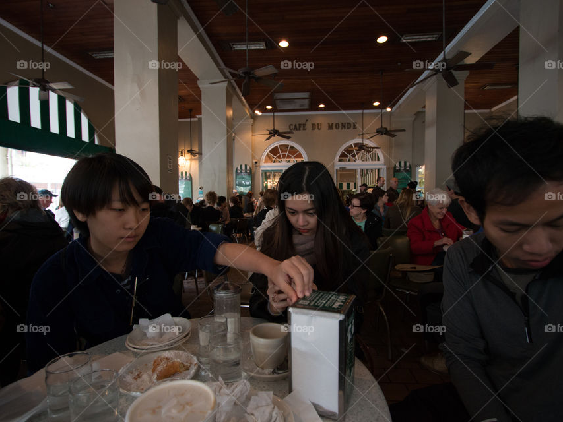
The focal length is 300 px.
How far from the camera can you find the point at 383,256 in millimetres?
2633

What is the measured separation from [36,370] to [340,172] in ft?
41.0

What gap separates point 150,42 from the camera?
4.06m

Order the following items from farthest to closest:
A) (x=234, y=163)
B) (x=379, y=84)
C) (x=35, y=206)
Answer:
(x=234, y=163) > (x=379, y=84) > (x=35, y=206)

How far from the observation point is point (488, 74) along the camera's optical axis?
845cm

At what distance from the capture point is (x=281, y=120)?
12.6 m

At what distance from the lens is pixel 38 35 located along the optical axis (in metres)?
6.51

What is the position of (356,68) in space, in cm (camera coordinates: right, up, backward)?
(199, 381, -796)

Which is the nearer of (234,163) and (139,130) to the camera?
(139,130)

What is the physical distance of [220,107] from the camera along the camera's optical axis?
26.2 feet

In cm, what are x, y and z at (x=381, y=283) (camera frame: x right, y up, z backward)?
(90, -65, -266)

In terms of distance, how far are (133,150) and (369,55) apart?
597cm

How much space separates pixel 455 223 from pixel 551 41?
2.65 m

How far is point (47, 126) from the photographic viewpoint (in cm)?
718

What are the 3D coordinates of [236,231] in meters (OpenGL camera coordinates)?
(-1.07, -0.50, -7.17)

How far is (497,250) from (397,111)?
11.8 metres

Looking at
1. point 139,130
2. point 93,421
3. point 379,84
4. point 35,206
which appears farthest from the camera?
point 379,84

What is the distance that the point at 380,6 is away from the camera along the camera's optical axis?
531 centimetres

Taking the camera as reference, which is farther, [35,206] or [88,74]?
[88,74]

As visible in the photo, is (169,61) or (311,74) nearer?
(169,61)

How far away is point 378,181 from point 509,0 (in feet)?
18.2

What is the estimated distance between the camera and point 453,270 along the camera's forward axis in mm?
1059

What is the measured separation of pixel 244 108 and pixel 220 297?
34.6 ft
